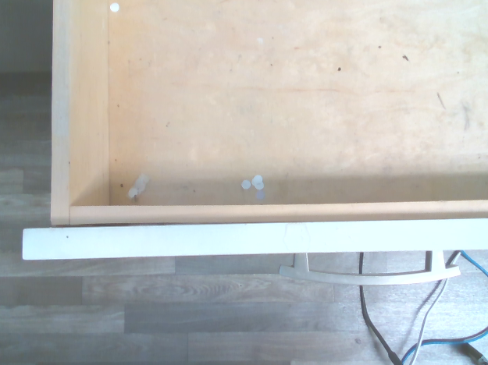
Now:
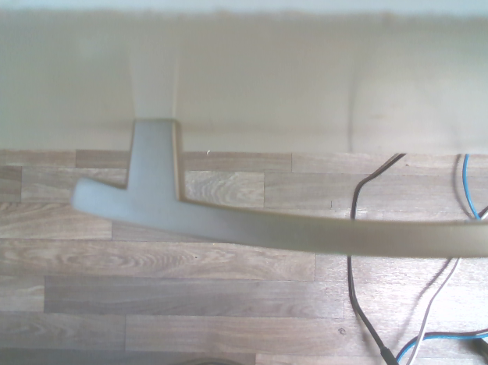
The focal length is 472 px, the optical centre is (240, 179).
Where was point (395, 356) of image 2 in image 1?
[400, 359]
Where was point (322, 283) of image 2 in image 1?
[340, 303]
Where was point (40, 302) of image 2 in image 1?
[121, 325]
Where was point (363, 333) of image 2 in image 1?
[374, 342]
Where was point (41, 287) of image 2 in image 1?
[122, 313]
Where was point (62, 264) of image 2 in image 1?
[137, 294]
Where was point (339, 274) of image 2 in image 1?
[353, 295]
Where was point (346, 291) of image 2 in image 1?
[359, 309]
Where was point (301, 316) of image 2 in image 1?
[325, 330]
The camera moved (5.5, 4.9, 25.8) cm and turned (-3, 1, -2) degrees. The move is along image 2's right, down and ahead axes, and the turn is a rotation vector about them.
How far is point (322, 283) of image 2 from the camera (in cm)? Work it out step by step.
Match in image 1: (340, 303)
Lens distortion: small
With the camera's turn undone = (340, 303) rotated by (3, -1, 2) degrees = (326, 280)
Disparity in x = 326 - 322 = 4 px, too small to triangulate
Estimated depth ≈ 85.9 cm
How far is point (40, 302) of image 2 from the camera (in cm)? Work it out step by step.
Match in image 1: (121, 325)
Lens distortion: small
With the camera's turn undone = (121, 325) rotated by (3, -1, 2) degrees = (109, 295)
Disparity in x = 109 - 40 = 69 px
Pixels from centre = 109 - 240 = -131 px
Depth = (focal length × move right - pixels from centre × move ahead) / disparity = (472 × 5.5 - (-131) × 25.8) / 69 = (2596 - (-3379.8)) / 69 = 5975.8 / 69 = 86.6 cm
